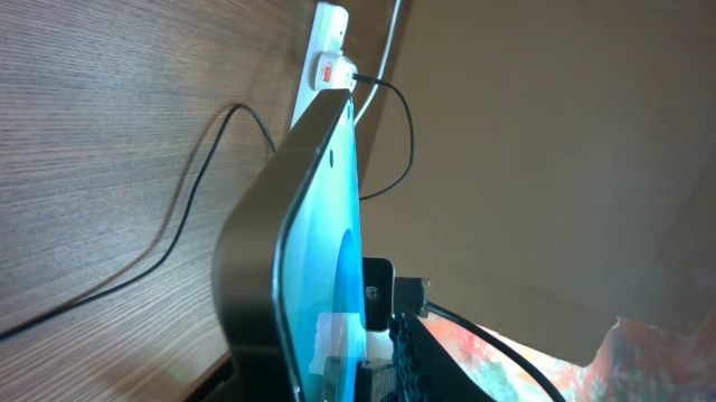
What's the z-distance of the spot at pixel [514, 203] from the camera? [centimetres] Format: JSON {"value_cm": 78.3}
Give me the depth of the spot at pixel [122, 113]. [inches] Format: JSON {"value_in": 9.8}
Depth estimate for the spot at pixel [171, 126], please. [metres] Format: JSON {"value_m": 0.293}
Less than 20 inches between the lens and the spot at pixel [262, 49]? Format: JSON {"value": true}
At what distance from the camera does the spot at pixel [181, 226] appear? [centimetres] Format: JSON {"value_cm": 34.4}
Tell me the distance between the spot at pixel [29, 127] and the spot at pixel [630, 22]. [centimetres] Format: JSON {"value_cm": 86.9}
